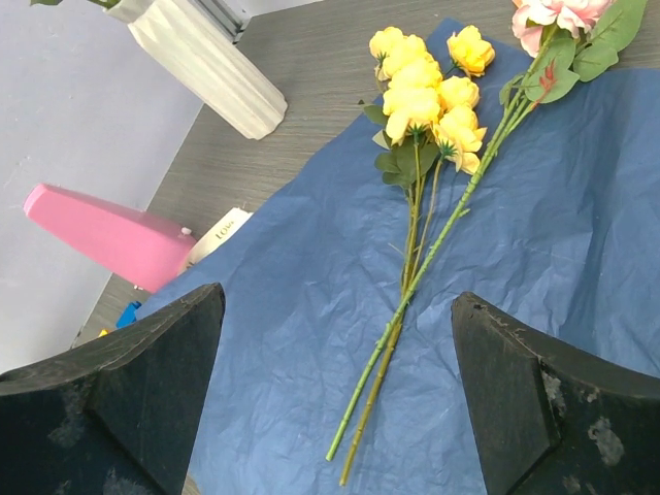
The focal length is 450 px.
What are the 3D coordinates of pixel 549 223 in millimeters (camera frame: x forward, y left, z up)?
(343, -172, 19)

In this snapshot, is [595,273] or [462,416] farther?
[462,416]

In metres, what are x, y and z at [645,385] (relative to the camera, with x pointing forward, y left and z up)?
(0.070, -0.051, -0.022)

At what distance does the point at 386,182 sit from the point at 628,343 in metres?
0.271

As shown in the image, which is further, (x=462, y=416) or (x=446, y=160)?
(x=446, y=160)

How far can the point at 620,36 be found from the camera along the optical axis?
352mm

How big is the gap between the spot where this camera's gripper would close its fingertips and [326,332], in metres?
0.302

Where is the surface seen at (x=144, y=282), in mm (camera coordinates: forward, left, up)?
(584, 240, -45)

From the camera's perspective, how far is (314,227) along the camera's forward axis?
51.4 centimetres

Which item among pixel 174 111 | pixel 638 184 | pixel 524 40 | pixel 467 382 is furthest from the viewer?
pixel 174 111

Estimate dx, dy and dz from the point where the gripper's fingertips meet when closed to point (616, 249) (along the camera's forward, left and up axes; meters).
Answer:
(0.113, -0.171, 0.016)

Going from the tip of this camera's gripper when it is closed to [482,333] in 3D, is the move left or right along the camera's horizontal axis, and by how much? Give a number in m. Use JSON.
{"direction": "right", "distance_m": 0.039}

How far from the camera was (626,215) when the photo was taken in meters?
0.264

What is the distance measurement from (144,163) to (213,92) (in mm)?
323

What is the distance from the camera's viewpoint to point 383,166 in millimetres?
453

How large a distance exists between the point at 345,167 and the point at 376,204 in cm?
7.6

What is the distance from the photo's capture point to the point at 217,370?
0.493 m

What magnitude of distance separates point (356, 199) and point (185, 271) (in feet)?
0.813

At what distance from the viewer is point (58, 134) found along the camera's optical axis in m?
0.722

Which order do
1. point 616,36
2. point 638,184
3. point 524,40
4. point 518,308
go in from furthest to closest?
point 524,40 > point 616,36 > point 518,308 > point 638,184

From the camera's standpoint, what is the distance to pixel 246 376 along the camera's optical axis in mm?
469

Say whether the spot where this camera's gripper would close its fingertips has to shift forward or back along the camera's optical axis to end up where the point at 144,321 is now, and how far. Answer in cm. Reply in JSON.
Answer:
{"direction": "back", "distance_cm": 3.9}

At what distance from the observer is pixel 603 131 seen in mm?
326

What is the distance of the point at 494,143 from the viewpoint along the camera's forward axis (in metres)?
0.396

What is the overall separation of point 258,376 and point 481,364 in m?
0.377

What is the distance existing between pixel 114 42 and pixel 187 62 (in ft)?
1.017

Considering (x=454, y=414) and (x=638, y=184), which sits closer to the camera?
(x=638, y=184)
